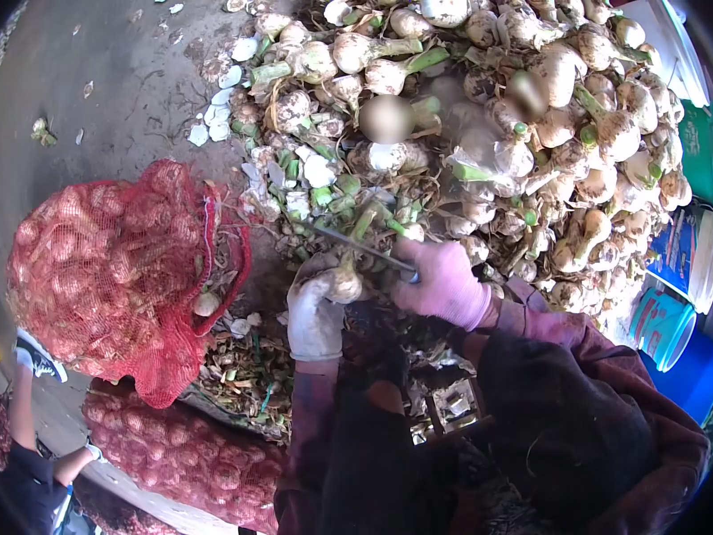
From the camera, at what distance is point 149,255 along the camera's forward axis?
30.2 centimetres

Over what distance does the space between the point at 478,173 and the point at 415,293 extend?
0.14 metres

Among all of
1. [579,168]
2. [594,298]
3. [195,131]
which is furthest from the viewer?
[594,298]

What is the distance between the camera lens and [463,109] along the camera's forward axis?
0.26 metres

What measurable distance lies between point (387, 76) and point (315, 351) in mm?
322

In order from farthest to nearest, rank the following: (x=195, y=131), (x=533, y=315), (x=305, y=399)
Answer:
(x=195, y=131) > (x=305, y=399) > (x=533, y=315)

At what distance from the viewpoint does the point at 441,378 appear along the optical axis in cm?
53.2

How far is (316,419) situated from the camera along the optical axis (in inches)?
10.78

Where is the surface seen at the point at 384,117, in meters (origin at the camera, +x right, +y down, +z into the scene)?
(0.035, -0.178, 0.290)

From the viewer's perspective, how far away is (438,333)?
477 millimetres

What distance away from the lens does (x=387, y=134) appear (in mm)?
293

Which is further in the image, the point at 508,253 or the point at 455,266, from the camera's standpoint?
the point at 508,253

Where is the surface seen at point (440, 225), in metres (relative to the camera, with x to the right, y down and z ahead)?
(0.136, -0.067, 0.423)

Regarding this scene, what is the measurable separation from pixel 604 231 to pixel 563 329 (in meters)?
0.16

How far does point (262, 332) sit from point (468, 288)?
360mm

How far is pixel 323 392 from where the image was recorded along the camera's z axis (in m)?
0.28

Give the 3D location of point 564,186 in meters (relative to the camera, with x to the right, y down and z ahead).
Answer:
(0.236, -0.088, 0.232)

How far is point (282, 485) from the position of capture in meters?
0.24

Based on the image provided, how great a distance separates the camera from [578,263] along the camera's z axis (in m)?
0.29

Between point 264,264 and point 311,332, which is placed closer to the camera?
point 311,332

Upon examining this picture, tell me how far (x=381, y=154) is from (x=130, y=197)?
379mm

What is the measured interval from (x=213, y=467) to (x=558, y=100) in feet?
2.63

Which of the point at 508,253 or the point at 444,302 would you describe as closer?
the point at 444,302
